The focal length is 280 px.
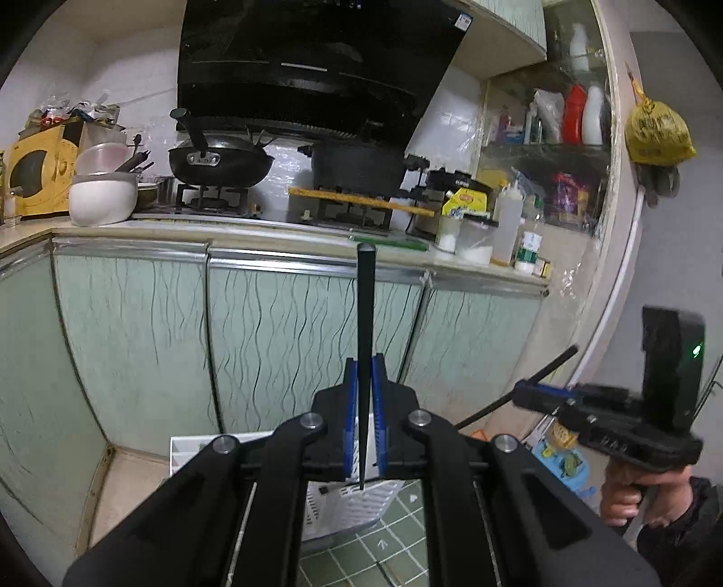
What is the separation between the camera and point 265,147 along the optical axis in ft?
2.904

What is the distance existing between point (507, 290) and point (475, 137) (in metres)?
0.825

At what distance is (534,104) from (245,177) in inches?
42.73

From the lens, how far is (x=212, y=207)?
67.5 centimetres

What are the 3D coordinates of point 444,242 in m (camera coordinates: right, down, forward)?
(0.227, -0.158, 0.728)

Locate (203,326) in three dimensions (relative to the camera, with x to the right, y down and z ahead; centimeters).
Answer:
(-32.2, 5.5, 49.9)

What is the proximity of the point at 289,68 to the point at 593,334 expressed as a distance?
1249mm

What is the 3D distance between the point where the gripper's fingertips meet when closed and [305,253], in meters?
0.409

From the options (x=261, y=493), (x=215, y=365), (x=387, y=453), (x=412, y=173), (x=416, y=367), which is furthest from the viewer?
(x=412, y=173)

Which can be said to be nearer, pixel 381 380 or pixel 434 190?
pixel 381 380

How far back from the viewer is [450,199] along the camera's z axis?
0.824 metres

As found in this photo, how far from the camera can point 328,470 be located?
0.061 m

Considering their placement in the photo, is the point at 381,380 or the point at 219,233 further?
the point at 219,233

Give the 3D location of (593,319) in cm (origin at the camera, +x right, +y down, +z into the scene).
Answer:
(65.6, 5.7, 58.2)

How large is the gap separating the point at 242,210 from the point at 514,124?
1081mm

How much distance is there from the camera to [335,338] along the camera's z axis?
1.928 feet

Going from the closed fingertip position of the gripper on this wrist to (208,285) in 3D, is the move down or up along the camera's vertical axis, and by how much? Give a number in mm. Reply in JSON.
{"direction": "up", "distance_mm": 62}

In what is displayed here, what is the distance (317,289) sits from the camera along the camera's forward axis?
0.536m

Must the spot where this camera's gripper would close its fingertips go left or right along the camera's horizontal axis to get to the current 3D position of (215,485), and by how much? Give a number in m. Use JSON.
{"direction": "left", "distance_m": 0.033}

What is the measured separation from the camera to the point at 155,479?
1.823ft

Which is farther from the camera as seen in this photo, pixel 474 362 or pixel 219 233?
pixel 474 362

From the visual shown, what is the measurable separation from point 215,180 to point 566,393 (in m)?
0.787

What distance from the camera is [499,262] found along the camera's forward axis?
0.715 meters

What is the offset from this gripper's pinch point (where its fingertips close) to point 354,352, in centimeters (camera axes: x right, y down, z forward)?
(-1.5, 8.2, 48.2)

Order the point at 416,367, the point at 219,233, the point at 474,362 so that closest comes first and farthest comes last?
the point at 219,233 → the point at 416,367 → the point at 474,362

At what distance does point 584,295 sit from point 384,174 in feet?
2.120

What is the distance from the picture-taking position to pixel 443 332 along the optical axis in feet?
2.096
